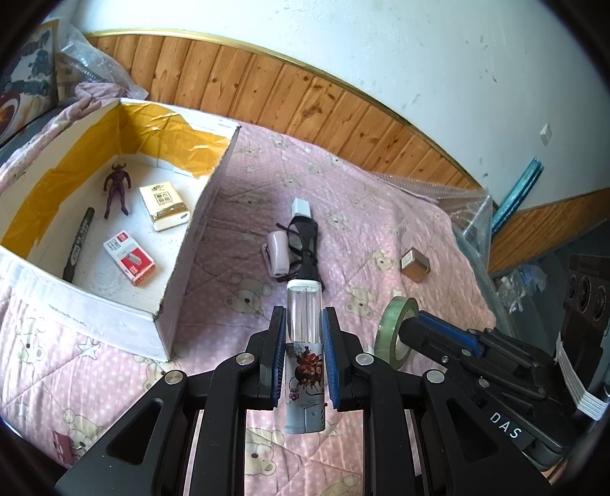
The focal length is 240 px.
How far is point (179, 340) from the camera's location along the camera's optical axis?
210 mm

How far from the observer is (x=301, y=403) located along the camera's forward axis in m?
0.09

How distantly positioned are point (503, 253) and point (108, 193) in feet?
6.08

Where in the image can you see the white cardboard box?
(198, 214)

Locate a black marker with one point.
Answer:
(78, 244)

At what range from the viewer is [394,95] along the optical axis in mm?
548

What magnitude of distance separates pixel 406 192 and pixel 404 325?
0.77 meters

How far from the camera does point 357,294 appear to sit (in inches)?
14.50

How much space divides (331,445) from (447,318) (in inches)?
15.51

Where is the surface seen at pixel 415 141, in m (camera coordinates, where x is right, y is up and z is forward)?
(0.379, 0.373, 0.660)

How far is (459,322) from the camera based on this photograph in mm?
456

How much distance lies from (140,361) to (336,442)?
0.743ft

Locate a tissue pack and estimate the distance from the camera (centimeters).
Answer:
(164,206), 27.0 centimeters

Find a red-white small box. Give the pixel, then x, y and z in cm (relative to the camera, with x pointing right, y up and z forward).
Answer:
(130, 258), at (-19.6, -0.6, 21.7)

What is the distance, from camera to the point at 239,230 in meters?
0.34

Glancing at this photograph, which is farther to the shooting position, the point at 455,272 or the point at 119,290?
the point at 455,272

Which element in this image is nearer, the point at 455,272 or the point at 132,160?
the point at 132,160

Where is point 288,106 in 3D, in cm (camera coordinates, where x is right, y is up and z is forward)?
(-3.9, 41.6, 57.8)

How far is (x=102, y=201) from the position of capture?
0.815 ft

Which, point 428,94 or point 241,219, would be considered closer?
point 241,219

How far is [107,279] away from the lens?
0.20 metres

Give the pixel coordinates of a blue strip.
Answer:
(519,191)
